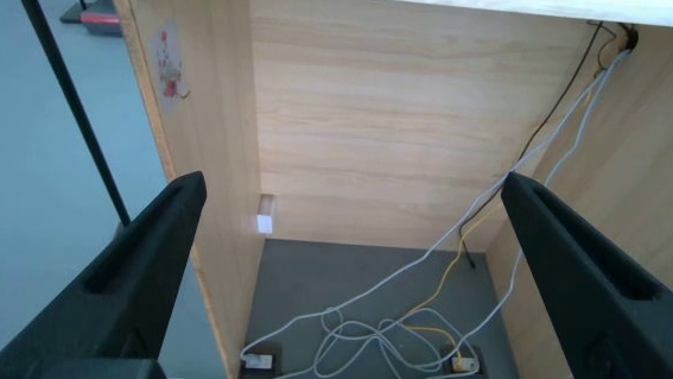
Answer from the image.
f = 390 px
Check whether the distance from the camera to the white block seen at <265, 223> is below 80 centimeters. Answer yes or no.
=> no
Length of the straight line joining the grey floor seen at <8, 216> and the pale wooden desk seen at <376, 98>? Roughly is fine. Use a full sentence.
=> The direct distance between the grey floor seen at <8, 216> and the pale wooden desk seen at <376, 98> works out to 122 centimeters.
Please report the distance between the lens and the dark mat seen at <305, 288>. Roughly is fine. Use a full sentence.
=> The distance from the camera to the dark mat seen at <305, 288> is 119 centimeters.
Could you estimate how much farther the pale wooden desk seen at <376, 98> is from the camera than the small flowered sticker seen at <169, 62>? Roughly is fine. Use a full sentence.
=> The pale wooden desk seen at <376, 98> is farther from the camera than the small flowered sticker seen at <169, 62> by 53 centimeters.
